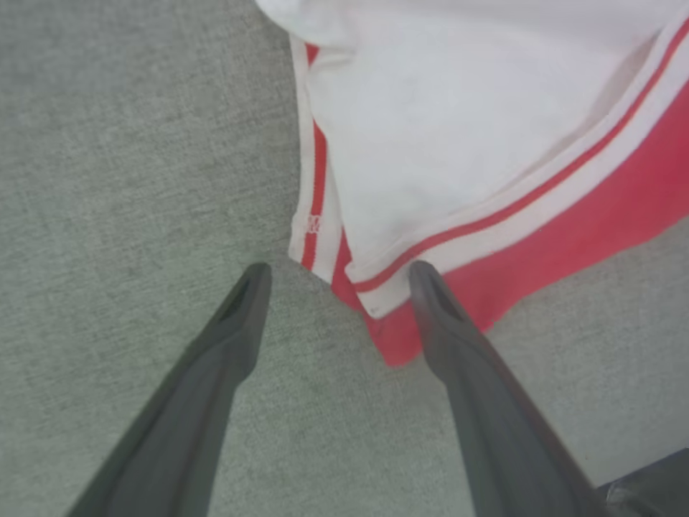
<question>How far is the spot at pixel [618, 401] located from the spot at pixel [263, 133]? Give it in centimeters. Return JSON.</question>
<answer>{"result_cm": 17.6}</answer>
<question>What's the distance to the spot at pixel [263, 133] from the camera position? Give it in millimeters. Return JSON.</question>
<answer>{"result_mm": 109}</answer>
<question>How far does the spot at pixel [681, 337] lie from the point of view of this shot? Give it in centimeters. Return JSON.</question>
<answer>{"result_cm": 13.7}</answer>
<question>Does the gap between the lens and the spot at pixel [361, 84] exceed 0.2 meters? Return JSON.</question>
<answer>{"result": false}</answer>
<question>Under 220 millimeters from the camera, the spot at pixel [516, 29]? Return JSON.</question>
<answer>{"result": true}</answer>
